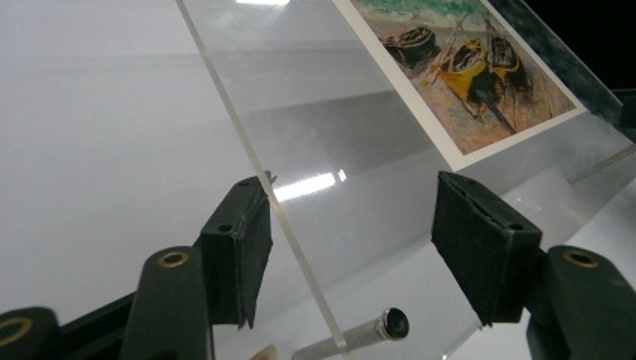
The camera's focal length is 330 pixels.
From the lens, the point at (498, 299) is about seven centimetres away.
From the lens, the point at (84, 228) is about fourteen centimetres away.
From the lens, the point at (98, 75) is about nineteen centimetres away.
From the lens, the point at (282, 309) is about fourteen centimetres away.
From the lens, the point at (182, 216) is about sixteen centimetres away.
